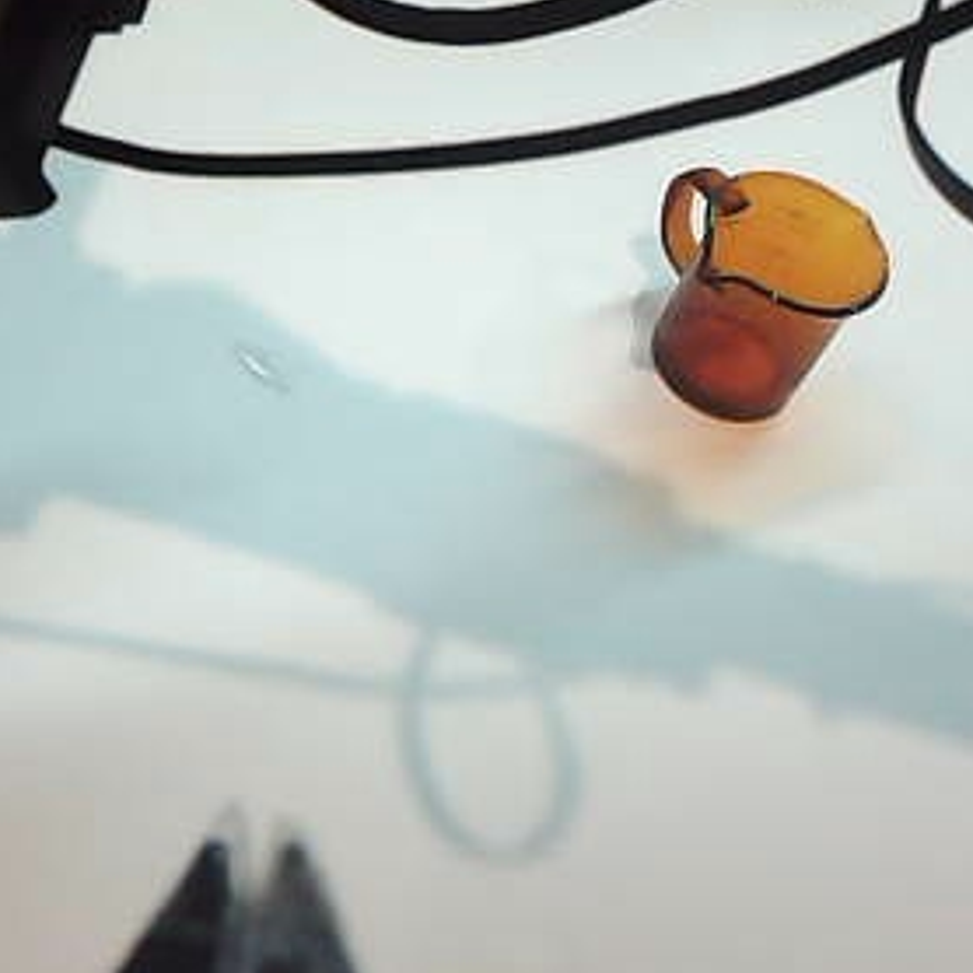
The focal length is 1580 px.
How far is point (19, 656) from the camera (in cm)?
40.7
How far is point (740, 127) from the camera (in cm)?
61.2
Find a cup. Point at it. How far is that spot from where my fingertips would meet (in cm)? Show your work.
Where the fingertips would meet: pixel (248, 903), depth ≈ 9.5 cm
Cup: pixel (782, 260), depth ≈ 49.1 cm
Ahead = object depth − fingertip depth = 49.1 − 9.5 = 39.6 cm
Right of the fingertips ≈ 12.6 cm
Down from the fingertips ≈ -4.0 cm
Total distance = √(ahead² + right² + down²) = √(39.6² + 12.6² + (-4.0)²) = 41.7 cm
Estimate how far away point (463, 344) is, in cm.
50.8
